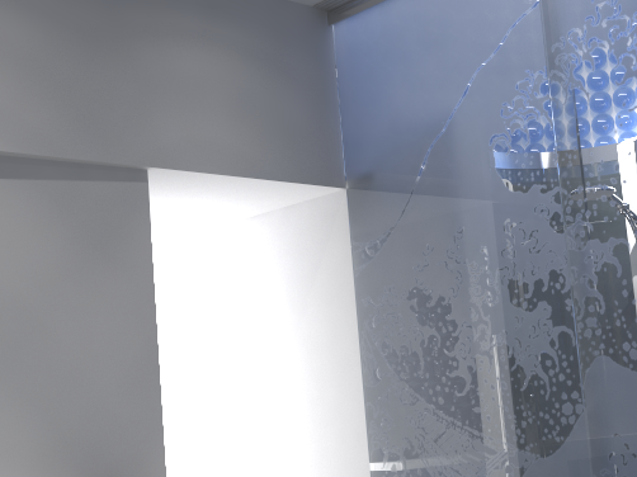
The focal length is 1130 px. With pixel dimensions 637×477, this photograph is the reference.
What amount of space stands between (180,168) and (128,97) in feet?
1.03

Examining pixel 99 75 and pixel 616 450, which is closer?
pixel 616 450

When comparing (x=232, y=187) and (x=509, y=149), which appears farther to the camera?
(x=232, y=187)

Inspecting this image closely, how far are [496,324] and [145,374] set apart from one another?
1.23m

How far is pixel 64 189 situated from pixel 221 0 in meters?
1.05

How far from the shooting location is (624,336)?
355cm

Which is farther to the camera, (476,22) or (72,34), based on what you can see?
(476,22)

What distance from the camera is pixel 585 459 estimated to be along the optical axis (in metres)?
3.66

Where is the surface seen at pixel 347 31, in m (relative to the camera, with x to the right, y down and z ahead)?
(0.11, -0.84, 4.59)

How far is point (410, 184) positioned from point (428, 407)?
0.84 meters

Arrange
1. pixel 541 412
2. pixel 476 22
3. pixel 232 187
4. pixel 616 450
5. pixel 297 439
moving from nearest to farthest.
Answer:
pixel 616 450
pixel 541 412
pixel 476 22
pixel 232 187
pixel 297 439

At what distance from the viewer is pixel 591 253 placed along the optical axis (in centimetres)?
366

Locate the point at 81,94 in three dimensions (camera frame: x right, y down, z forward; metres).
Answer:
(-0.80, -0.48, 3.77)

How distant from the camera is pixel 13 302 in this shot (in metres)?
3.51

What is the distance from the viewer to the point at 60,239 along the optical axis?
366 cm

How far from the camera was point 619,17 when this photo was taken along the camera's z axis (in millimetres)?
3628

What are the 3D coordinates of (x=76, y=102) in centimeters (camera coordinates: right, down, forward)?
(-81, -46, 375)

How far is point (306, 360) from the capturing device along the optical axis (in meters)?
4.72

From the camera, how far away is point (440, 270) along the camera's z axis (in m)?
4.16

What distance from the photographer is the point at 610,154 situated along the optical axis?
11.9ft

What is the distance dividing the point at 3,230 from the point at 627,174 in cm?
197

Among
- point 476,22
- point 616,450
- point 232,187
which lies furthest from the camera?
point 232,187

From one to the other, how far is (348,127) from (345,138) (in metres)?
0.05
